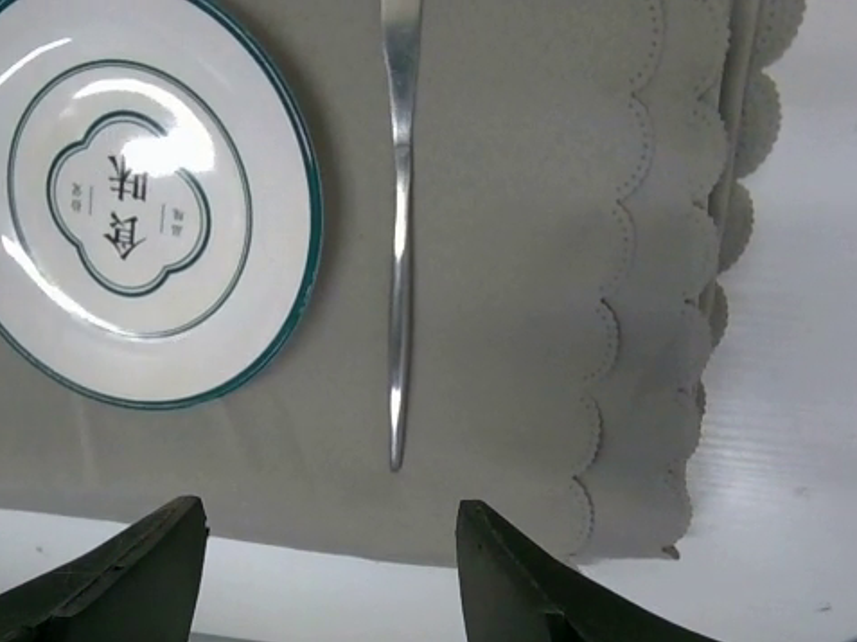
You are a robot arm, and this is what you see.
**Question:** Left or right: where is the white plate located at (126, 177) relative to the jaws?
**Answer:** left

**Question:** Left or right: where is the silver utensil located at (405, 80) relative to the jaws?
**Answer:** right

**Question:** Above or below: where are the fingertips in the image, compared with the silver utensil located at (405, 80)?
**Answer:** below

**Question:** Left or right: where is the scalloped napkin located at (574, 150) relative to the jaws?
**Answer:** right

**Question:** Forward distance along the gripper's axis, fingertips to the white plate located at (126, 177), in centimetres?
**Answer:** 19.5 centimetres

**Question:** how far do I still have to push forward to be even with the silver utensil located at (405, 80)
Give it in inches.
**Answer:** 7.5 inches

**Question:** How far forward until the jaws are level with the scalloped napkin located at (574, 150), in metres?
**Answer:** 0.165 metres

